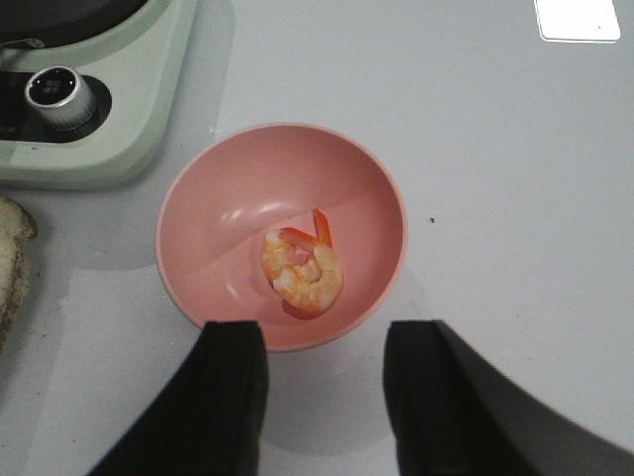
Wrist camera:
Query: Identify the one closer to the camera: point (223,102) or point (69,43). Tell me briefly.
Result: Point (69,43), I think.
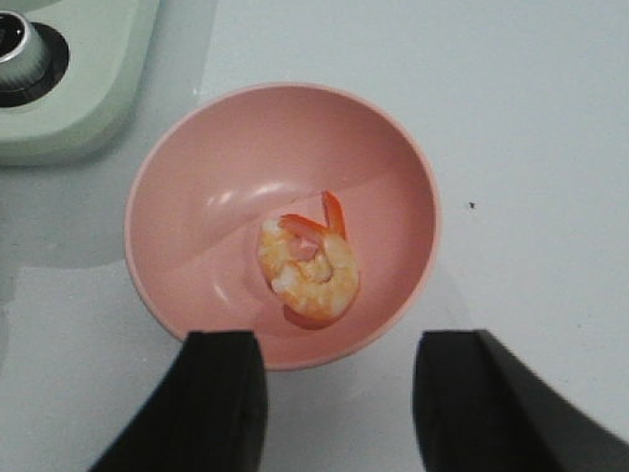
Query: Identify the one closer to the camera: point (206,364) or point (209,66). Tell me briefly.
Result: Point (206,364), I think.
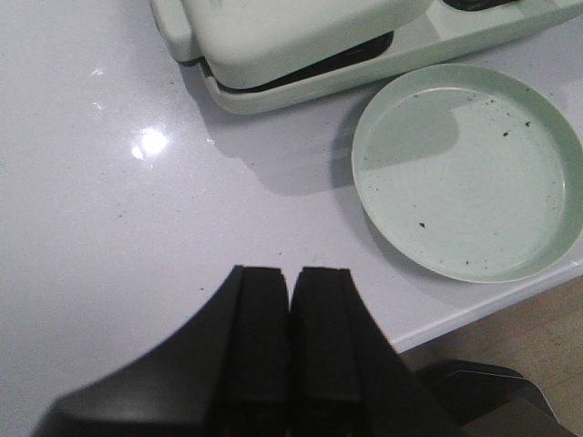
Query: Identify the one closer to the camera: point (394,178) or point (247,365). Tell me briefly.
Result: Point (247,365), I think.
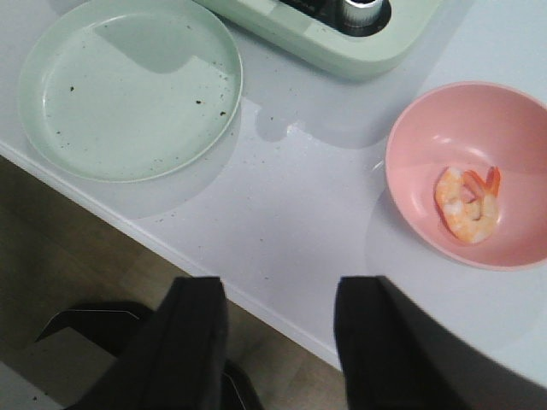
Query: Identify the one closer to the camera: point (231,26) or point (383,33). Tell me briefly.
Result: Point (383,33), I think.
